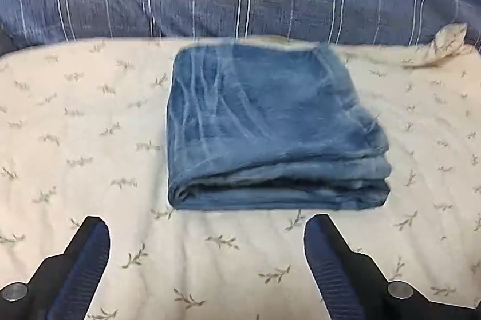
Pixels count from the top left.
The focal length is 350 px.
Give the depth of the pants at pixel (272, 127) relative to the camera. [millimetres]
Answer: 321 mm.
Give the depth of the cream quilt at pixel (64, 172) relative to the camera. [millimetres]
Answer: 327 mm.
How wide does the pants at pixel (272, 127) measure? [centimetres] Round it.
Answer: 21 cm.
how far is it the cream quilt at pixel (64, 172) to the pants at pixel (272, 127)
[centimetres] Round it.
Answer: 21 cm.
